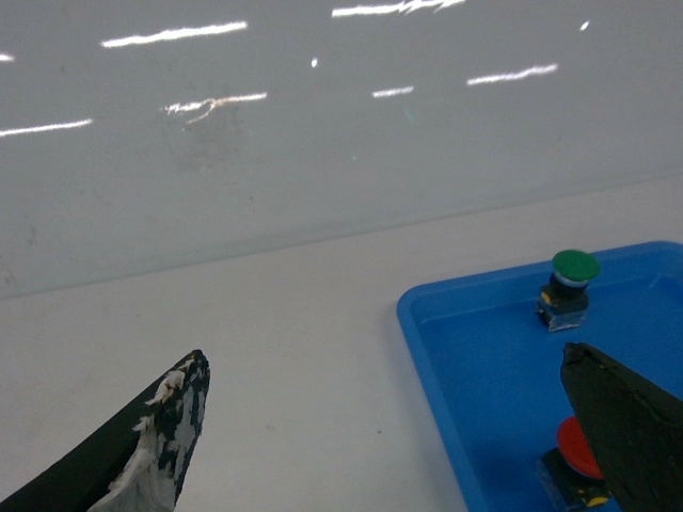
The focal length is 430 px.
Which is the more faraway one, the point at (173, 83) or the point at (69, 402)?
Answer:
the point at (173, 83)
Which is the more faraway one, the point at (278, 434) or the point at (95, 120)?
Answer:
the point at (95, 120)
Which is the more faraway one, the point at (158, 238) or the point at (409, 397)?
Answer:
the point at (158, 238)
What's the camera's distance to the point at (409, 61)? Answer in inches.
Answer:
19.9 inches
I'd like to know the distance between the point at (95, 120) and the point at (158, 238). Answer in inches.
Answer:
5.8 inches
